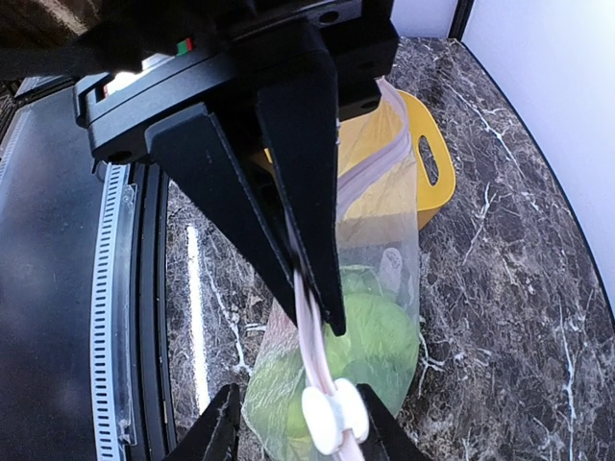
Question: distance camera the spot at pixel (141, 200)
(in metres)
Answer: The distance between the lens and the spot at pixel (141, 200) is 0.497m.

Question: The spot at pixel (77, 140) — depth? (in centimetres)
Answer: The estimated depth of the spot at pixel (77, 140) from the camera is 57.0cm.

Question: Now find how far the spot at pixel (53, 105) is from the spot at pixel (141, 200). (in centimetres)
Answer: Straight-line distance, the spot at pixel (141, 200) to the spot at pixel (53, 105): 48.4cm.

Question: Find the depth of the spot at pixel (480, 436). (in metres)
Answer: In this image, the depth of the spot at pixel (480, 436) is roughly 0.327m.

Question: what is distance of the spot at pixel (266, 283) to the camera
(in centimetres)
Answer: The spot at pixel (266, 283) is at a depth of 9.2cm.

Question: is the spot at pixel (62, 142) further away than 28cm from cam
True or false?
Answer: true

